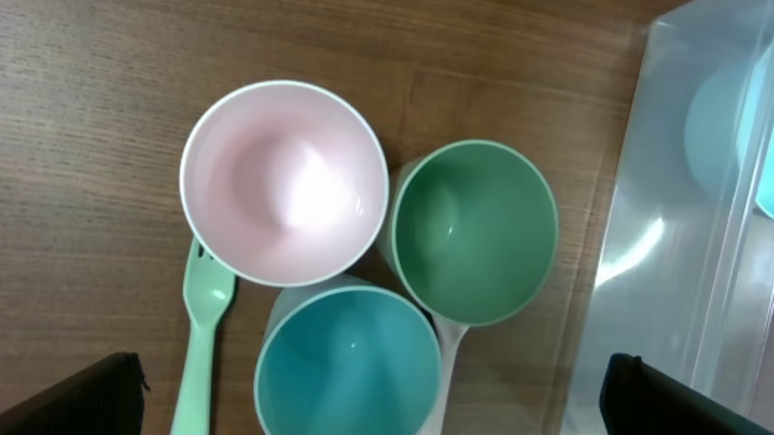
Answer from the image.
- forward distance from the jaw tips along the gripper's axis to the pink bowl at (283, 168): 6.6 inches
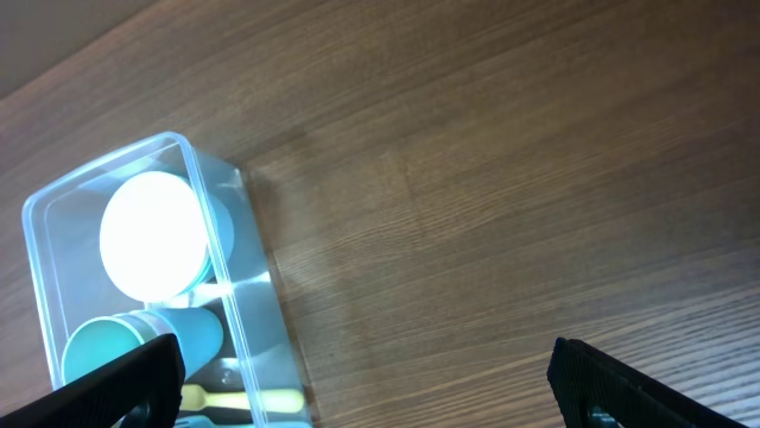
- forward distance from the jaw tips along the gripper's axis to the yellowish utensil handle at (280, 400): 6.5 inches
